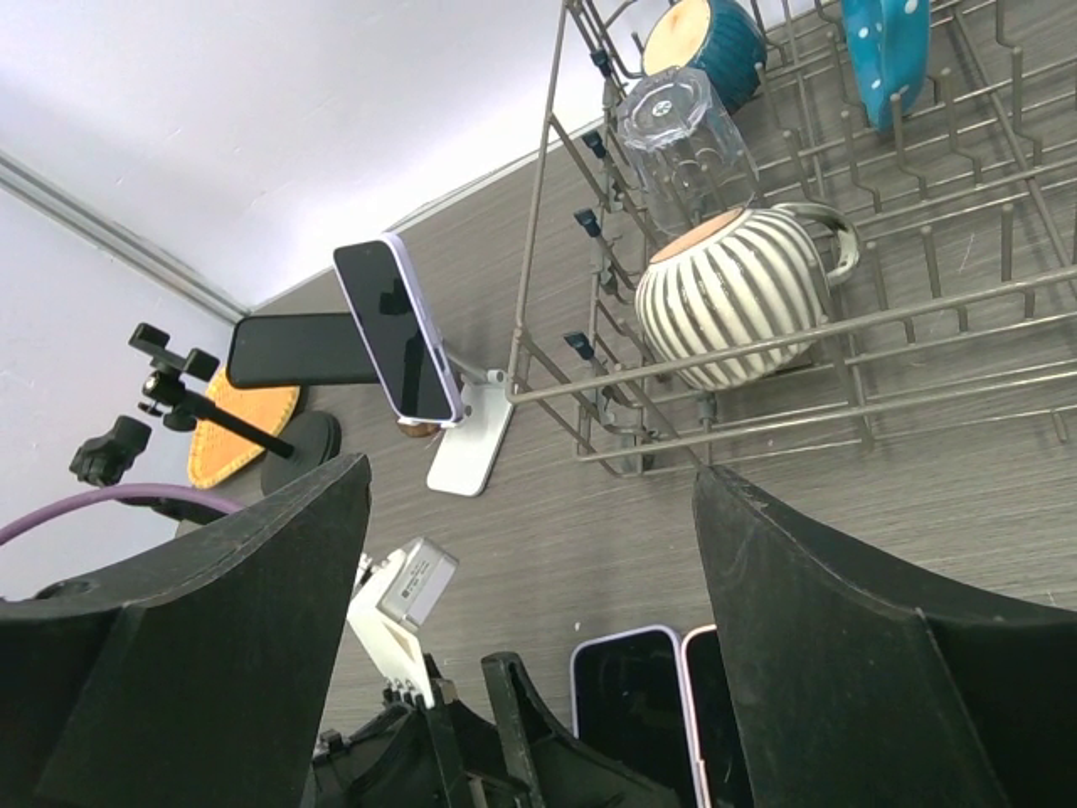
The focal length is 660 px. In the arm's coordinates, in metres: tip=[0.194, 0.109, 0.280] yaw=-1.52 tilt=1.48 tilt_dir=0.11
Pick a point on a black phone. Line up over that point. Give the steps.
Black phone: at (731, 773)
Where the gripper would land: (841, 682)
Gap right in the picture ≈ -0.060 m
Gap up in the picture ≈ -0.039 m
Picture right, in the arm's axes = (cos(yaw), sin(yaw)) = (cos(-1.52), sin(-1.52)) = (0.051, -0.999)
Picture up, in the arm's axes = (-sin(yaw), cos(yaw)) = (0.999, 0.051)
Move = gap right × picture right + gap up × picture up = -0.060 × (0.051, -0.999) + (-0.039) × (0.999, 0.051) = (-0.042, 0.058) m
New position = tip + move = (0.194, 0.109) + (-0.042, 0.058) = (0.152, 0.167) m
Distance to move = √((-0.042)² + 0.058²) = 0.072 m
Lined up to begin with (within 0.02 m)? 0.072 ≥ 0.02, so no
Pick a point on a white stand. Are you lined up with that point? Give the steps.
White stand: at (468, 446)
Where the gripper would land: (841, 682)
Gap right in the picture ≈ -0.250 m
Gap up in the picture ≈ 0.214 m
Picture right, in the arm's axes = (cos(yaw), sin(yaw)) = (cos(-1.52), sin(-1.52)) = (0.051, -0.999)
Picture up, in the arm's axes = (-sin(yaw), cos(yaw)) = (0.999, 0.051)
Move = gap right × picture right + gap up × picture up = -0.250 × (0.051, -0.999) + 0.214 × (0.999, 0.051) = (0.201, 0.261) m
New position = tip + move = (0.194, 0.109) + (0.201, 0.261) = (0.395, 0.370) m
Distance to move = √(0.201² + 0.261²) = 0.329 m
Lined up (within 0.02 m)? 0.329 ≥ 0.02, so no
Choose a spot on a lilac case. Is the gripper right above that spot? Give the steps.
Lilac case: at (391, 239)
Where the gripper would land: (841, 682)
Gap right in the picture ≈ -0.184 m
Gap up in the picture ≈ 0.277 m
Picture right, in the arm's axes = (cos(yaw), sin(yaw)) = (cos(-1.52), sin(-1.52)) = (0.051, -0.999)
Picture up, in the arm's axes = (-sin(yaw), cos(yaw)) = (0.999, 0.051)
Move = gap right × picture right + gap up × picture up = -0.184 × (0.051, -0.999) + 0.277 × (0.999, 0.051) = (0.267, 0.198) m
New position = tip + move = (0.194, 0.109) + (0.267, 0.198) = (0.461, 0.307) m
Distance to move = √(0.267² + 0.198²) = 0.332 m
Lined up (within 0.02 m)? 0.332 ≥ 0.02, so no
